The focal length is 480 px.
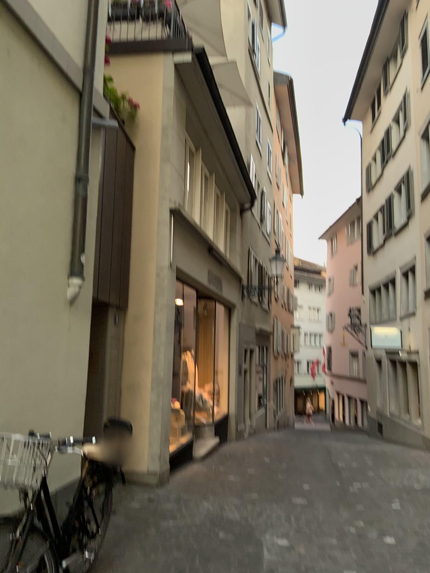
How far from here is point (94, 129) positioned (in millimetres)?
4082

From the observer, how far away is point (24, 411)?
3.17 meters

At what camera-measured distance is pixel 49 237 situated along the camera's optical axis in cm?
354

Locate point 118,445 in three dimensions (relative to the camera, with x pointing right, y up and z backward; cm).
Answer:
(-80, -132, -394)

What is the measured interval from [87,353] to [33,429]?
3.22ft

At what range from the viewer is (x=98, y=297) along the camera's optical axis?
4262 millimetres

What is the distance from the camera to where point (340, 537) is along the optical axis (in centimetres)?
451

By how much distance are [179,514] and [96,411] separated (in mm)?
1463

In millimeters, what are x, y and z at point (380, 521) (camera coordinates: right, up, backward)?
(1665, -2393, -4844)

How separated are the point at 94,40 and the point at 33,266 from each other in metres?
2.13

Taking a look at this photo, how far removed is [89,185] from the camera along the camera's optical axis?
160 inches

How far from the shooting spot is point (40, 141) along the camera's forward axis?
134 inches

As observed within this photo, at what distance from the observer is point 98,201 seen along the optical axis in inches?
165

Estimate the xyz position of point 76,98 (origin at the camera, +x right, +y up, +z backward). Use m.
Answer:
(-1.16, 1.55, -3.99)

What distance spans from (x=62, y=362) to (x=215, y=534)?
2.19 meters

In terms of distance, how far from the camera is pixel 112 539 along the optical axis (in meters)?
4.17
